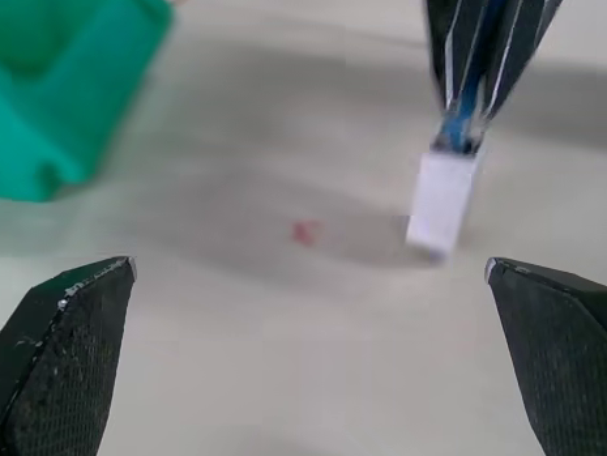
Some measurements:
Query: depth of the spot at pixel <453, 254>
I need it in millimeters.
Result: 179 mm.
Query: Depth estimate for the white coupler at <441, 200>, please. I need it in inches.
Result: 7 in.
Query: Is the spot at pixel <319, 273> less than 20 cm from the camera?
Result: Yep.
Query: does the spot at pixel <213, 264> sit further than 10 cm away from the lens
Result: Yep.
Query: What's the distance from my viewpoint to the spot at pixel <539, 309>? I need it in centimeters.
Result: 9 cm.
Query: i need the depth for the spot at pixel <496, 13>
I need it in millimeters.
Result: 141 mm.
